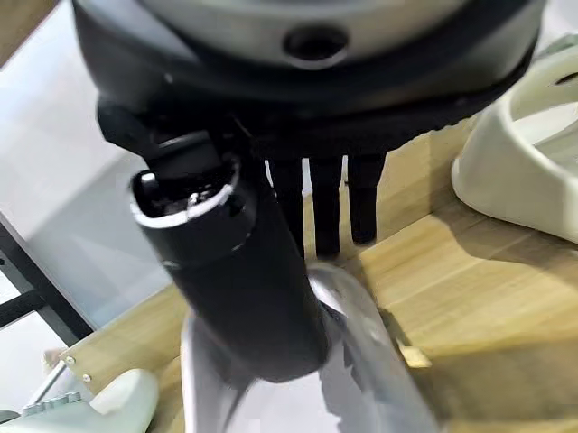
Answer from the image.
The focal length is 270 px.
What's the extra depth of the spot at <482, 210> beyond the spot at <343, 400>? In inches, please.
1.7
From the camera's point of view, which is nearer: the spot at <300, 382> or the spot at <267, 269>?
spot at <267, 269>
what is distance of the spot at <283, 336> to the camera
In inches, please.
2.9
